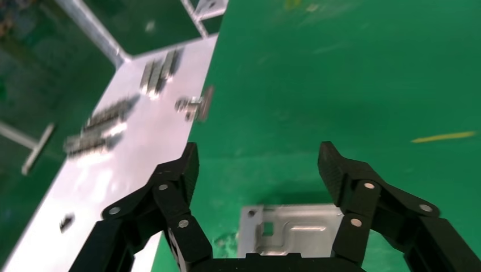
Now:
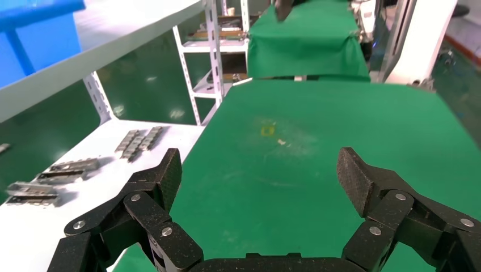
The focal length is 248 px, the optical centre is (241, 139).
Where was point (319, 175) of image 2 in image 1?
[369, 26]
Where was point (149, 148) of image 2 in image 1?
[171, 73]
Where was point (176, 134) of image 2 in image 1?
[192, 53]
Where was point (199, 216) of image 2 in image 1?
[245, 110]
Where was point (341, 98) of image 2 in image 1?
out of view
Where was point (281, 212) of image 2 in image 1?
[334, 77]
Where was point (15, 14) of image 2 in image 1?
out of view
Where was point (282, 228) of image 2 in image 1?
[341, 91]
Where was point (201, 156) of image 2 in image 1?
[226, 55]
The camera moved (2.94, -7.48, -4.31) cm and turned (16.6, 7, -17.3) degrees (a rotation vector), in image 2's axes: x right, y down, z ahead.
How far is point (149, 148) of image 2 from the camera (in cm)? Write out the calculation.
In image 1: (171, 73)
Lens distortion: small
Corrected for the turn = (171, 73) rotated by (-16.6, -7, 17.3) degrees = (154, 122)
Disparity in y = 122 - 148 = -26 px
Pixels from centre = 122 - 139 = -17 px
Depth = (focal length * move down - pixels from centre * move ahead) / disparity = (248 * (-7.48) - (-17) * (-4.31)) / (-26) = (-1855.04 - 73.27) / (-26) = -1928.31 / (-26) = 74.2 cm
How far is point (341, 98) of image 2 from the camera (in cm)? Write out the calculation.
In image 1: out of view, so can't triangulate
Depth: about 76.2 cm
